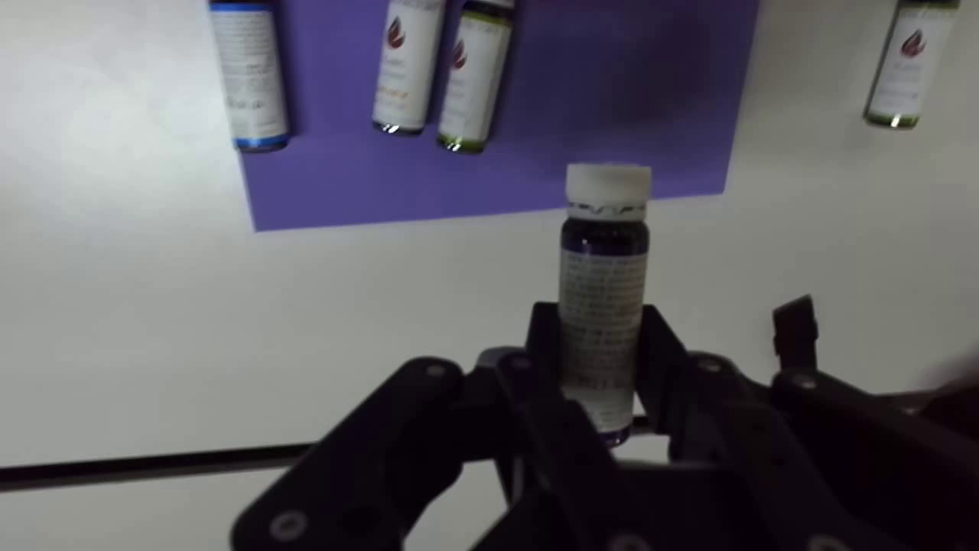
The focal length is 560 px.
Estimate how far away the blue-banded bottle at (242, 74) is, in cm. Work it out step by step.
Actual size: about 2.4 cm
Opposite edges: (222, 78), (280, 68)
Apparent size = sqrt((280 - 222)^2 + (78 - 68)^2) = 59 px
Depth = focal length * actual size / apparent size = 560 * 2.4 / 59 = 22.8 cm
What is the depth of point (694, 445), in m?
0.120
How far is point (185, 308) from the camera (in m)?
0.304
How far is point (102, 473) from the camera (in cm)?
34.3
